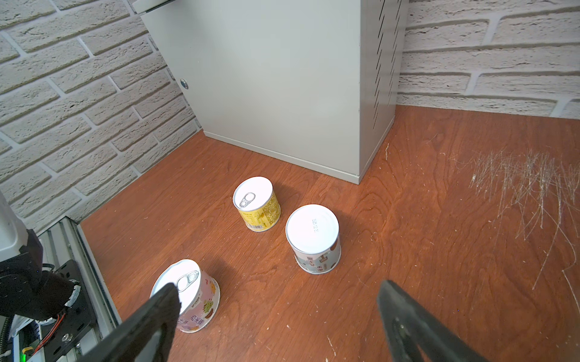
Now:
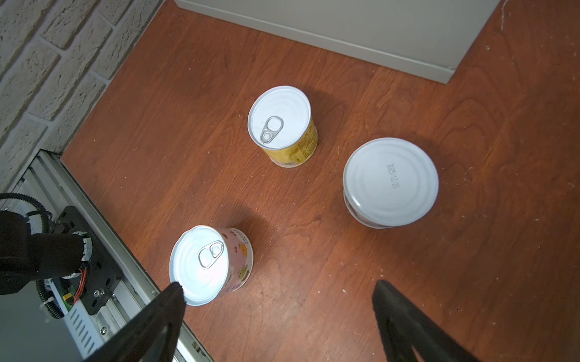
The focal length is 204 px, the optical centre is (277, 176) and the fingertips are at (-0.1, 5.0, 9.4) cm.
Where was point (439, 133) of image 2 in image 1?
[355, 211]
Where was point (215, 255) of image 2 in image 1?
[190, 281]
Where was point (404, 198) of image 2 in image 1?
[321, 238]
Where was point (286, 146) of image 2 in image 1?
[254, 209]
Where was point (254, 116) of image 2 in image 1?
[238, 192]
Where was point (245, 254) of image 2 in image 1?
[213, 292]
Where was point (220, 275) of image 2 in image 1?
[190, 296]
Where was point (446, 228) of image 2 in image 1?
[361, 273]
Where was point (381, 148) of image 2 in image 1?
[309, 210]
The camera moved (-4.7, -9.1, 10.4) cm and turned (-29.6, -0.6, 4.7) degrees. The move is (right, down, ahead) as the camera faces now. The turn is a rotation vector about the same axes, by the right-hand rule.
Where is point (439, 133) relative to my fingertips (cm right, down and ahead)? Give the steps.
In image 1: (355, 211)
Lens distortion: small
Without the rotation = (355, 211) rotated by (29.6, 0.6, -4.7) degrees = (360, 95)
Shift in x = 360 - 439 = -79 px
Pixels from centre = 360 - 277 = 83 px
Depth = (focal length × move right - pixels from centre × move ahead) / shift = (204 × (-4.7) - 83 × 10.4) / (-79) = (-958.8 - 863.2) / (-79) = -1822 / (-79) = 23.1 cm
Right of the camera ≈ 18.4 cm
Down from the camera ≈ -4.6 cm
Offset = (right, down, depth) - fingertips = (18.4, -4.6, 23.1) - (-0.1, 5.0, 9.4) = (18.5, -9.6, 13.7) cm
Would the fingertips close on that exact spot? no
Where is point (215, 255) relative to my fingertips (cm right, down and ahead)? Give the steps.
In image 1: (190, 281)
Lens distortion: small
Without the rotation = (190, 281) rotated by (29.6, 0.6, -4.7) degrees = (206, 173)
Shift in y = 173 - 255 = -82 px
Pixels from centre = 173 - 176 = -3 px
Depth = (focal length × move down - pixels from centre × move ahead) / shift = (204 × (-9.1) - (-3) × 10.4) / (-82) = (-1856.4 - (-31.2)) / (-82) = -1825.2 / (-82) = 22.3 cm
Right of the camera ≈ -6.8 cm
Down from the camera ≈ 8.1 cm
Offset = (right, down, depth) - fingertips = (-6.8, 8.1, 22.3) - (-0.1, 5.0, 9.4) = (-6.7, 3.1, 12.9) cm
Would the fingertips close on that exact spot? no
